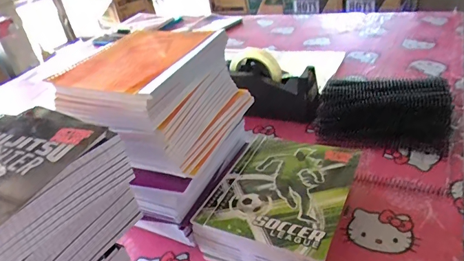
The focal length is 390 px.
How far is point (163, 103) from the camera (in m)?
0.481
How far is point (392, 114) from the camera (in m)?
0.652
